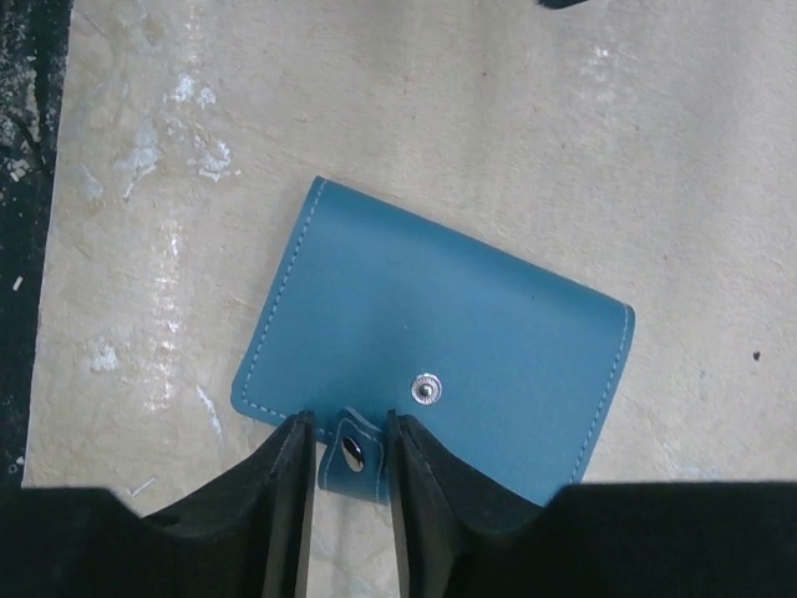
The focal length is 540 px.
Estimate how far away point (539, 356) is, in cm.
15.7
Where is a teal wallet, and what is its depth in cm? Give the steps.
Location: (417, 324)
Endpoints: (263, 309), (595, 439)
Apparent size = sqrt((595 - 263)^2 + (439 - 309)^2) = 357 px
Physical size: about 10.3 cm
Distance = focal length * physical size / apparent size = 540 * 10.3 / 357 = 15.6 cm
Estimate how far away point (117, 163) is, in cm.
17.7
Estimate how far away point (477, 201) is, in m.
0.18
